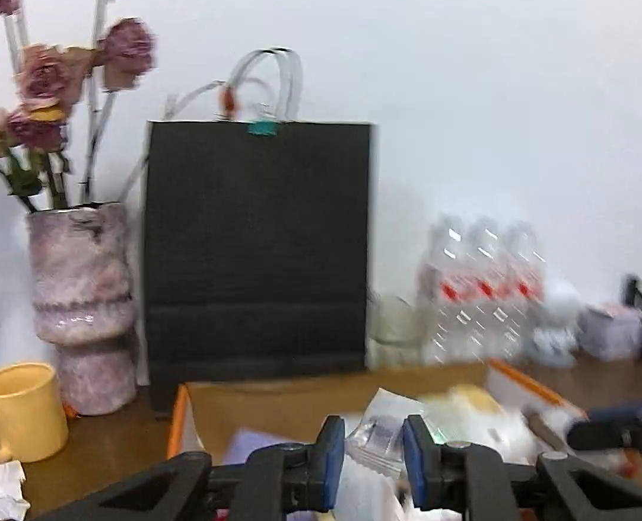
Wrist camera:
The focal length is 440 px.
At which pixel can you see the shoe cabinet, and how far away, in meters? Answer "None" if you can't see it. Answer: None
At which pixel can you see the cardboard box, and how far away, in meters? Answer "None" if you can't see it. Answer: [317, 388], 0.422 metres
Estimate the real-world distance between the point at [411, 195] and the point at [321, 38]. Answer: The Euclidean distance from the point at [411, 195] to the point at [321, 38] measures 0.263 metres.
